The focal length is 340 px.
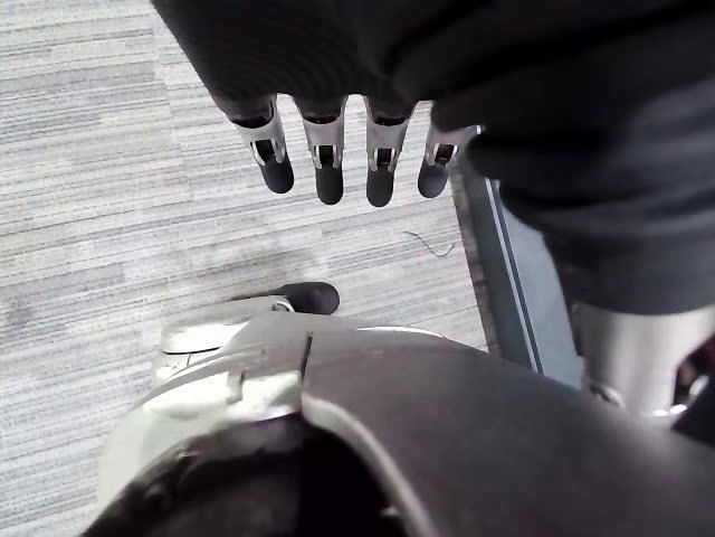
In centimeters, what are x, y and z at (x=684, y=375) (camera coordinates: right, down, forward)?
(6.8, 2.1, 7.2)

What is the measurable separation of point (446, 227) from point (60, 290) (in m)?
0.630

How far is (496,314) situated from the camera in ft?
1.992

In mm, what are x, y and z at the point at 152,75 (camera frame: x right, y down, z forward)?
(-351, -331, 550)

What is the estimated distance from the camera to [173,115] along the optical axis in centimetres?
55.2

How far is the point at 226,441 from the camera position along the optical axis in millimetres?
93

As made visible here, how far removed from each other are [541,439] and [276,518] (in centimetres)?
5.8

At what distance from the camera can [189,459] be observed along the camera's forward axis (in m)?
0.086

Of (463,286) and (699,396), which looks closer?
(699,396)

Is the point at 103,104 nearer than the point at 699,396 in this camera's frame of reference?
No

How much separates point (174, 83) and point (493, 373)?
2.227ft

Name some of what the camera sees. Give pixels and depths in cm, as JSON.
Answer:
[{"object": "striped grey floor", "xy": [112, 224], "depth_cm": 52.5}]

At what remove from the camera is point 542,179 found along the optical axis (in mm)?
63

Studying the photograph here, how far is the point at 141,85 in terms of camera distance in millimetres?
546

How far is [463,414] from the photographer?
7.8 centimetres

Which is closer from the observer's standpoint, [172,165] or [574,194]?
[574,194]

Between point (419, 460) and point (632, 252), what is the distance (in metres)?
0.058

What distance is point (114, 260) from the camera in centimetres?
52.2
